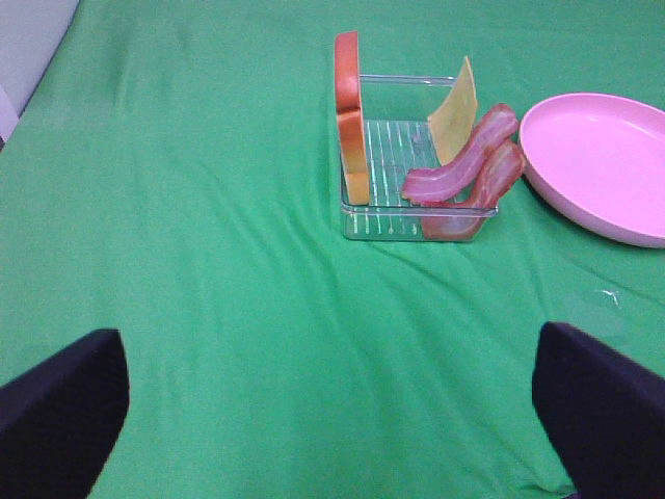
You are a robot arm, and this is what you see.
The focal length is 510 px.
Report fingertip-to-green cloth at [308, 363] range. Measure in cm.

27.3 centimetres

